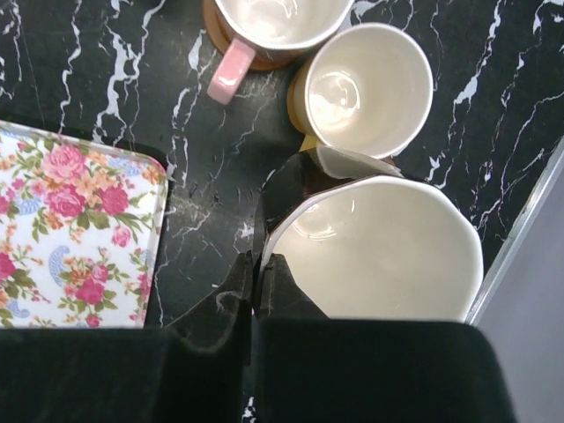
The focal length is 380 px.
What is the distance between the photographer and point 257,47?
0.208m

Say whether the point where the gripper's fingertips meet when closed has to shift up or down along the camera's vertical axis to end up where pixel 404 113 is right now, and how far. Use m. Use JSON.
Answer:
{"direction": "up", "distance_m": 0.086}

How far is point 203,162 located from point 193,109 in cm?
4.5

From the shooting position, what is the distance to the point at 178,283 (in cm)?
36.3

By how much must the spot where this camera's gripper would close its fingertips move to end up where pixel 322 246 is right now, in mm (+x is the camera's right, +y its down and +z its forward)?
(27, -2, 37)

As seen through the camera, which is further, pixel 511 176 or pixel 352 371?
pixel 511 176

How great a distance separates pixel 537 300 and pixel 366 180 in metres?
0.374

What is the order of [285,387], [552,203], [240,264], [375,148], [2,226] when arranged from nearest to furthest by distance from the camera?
[285,387] → [240,264] → [375,148] → [2,226] → [552,203]

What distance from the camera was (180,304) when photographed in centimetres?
36.9

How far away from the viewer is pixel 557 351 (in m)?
0.355

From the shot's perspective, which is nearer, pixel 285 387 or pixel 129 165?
pixel 285 387

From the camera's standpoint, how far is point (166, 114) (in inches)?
12.69

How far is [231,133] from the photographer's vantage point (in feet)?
1.091

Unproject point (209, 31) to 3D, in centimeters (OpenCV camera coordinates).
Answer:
(-5.8, -14.3, 30.4)

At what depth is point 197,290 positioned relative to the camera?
0.367 metres

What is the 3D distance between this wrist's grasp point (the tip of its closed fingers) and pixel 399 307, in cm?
6.4

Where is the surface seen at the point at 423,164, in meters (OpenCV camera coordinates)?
(0.133, -0.044, 0.359)

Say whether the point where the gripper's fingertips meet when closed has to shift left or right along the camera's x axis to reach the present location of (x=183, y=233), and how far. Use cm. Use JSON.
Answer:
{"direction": "left", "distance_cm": 8.2}

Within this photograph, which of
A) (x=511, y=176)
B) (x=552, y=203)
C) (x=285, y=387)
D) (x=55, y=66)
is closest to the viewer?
(x=285, y=387)

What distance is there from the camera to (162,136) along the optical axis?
0.327m

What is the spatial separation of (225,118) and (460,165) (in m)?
0.224

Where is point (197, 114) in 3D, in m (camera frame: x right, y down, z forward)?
(-0.071, -0.083, 0.325)

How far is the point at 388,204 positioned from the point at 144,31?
0.252m

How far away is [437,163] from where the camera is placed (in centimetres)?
36.0

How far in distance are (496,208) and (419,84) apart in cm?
20.1

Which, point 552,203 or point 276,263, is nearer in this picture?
point 276,263
